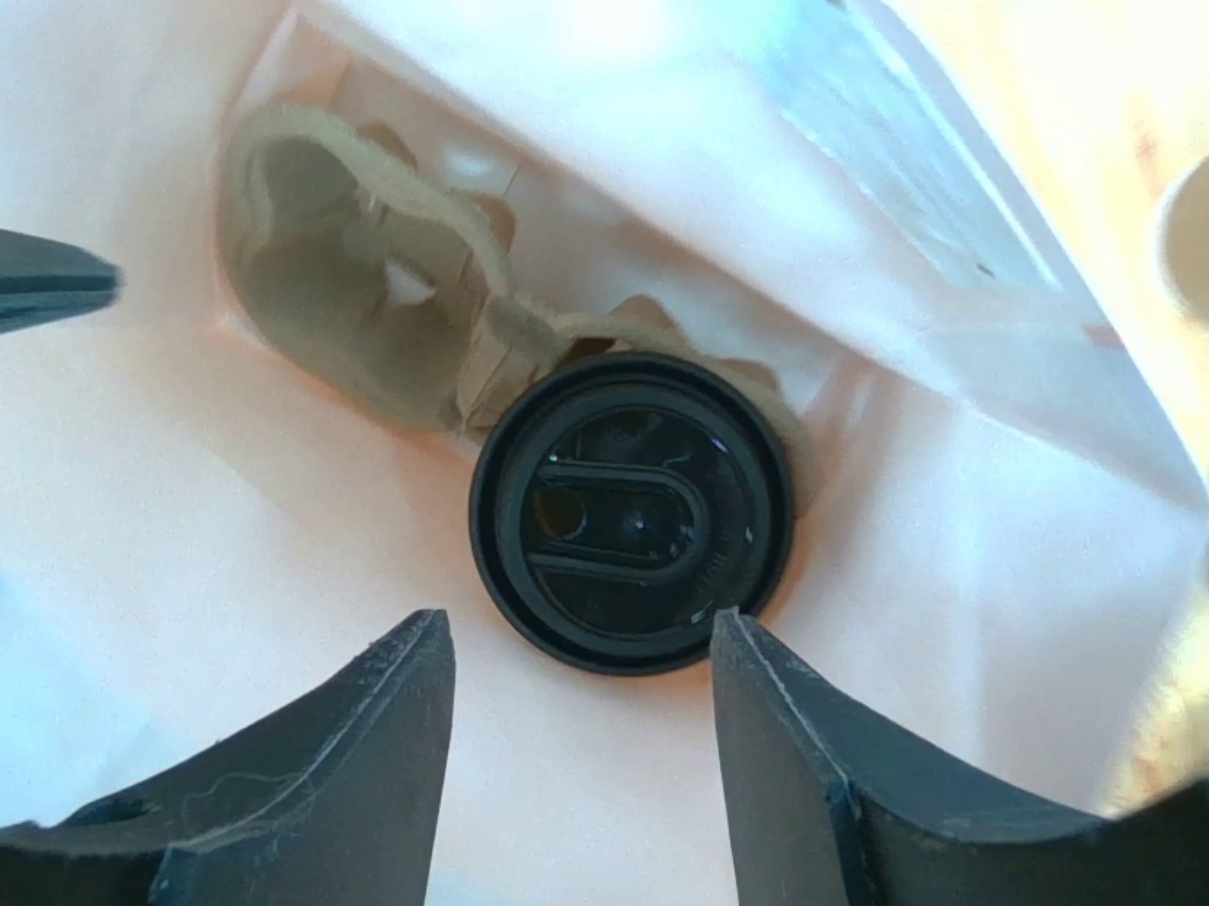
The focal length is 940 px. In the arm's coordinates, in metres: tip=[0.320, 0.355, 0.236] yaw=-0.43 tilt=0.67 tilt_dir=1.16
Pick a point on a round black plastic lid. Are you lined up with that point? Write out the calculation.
Round black plastic lid: pixel (633, 514)
Where the gripper would land if it went straight down: (591, 500)
Offset right in the picture ≈ 0.011 m
Offset up in the picture ≈ -0.004 m
Picture right, in the arm's axes = (cos(yaw), sin(yaw)) = (cos(-0.43), sin(-0.43)) = (0.909, -0.417)
Picture up, in the arm's axes = (-sin(yaw), cos(yaw)) = (0.417, 0.909)
Move = offset right × picture right + offset up × picture up = 0.011 × (0.909, -0.417) + (-0.004) × (0.417, 0.909) = (0.008, -0.008) m
Goal = tip + move = (0.320, 0.355) + (0.008, -0.008) = (0.328, 0.347) m
Distance to move = √(0.008² + (-0.008)²) = 0.011 m
Lined up (within 0.02 m)? 0.011 < 0.02, so yes
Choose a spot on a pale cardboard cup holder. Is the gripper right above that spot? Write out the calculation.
Pale cardboard cup holder: pixel (364, 327)
Where the gripper would land if it went straight down: (591, 500)
Offset right in the picture ≈ -0.081 m
Offset up in the picture ≈ 0.045 m
Picture right, in the arm's axes = (cos(yaw), sin(yaw)) = (cos(-0.43), sin(-0.43)) = (0.909, -0.417)
Picture up, in the arm's axes = (-sin(yaw), cos(yaw)) = (0.417, 0.909)
Move = offset right × picture right + offset up × picture up = -0.081 × (0.909, -0.417) + 0.045 × (0.417, 0.909) = (-0.055, 0.075) m
Goal = tip + move = (0.320, 0.355) + (-0.055, 0.075) = (0.265, 0.430) m
Distance to move = √((-0.055)² + 0.075²) = 0.093 m
Lined up (within 0.02 m)? 0.093 ≥ 0.02, so no
